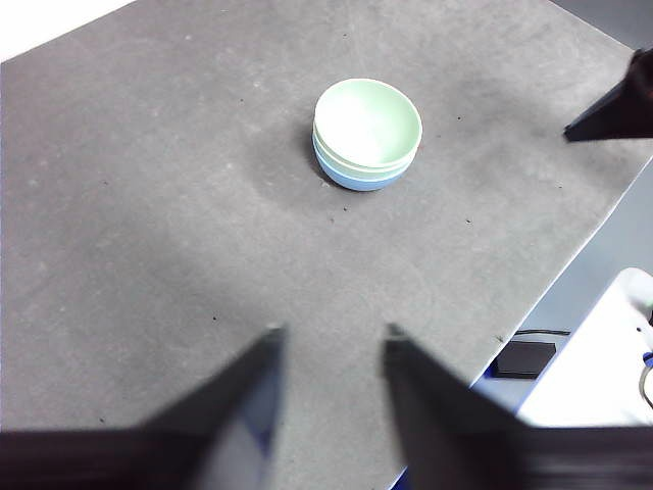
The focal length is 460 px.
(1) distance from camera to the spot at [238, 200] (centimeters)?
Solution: 61.5 cm
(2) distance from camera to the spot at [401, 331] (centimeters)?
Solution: 54.1 cm
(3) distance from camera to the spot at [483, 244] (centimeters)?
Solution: 61.2 cm
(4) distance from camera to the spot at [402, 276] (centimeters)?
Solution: 57.8 cm
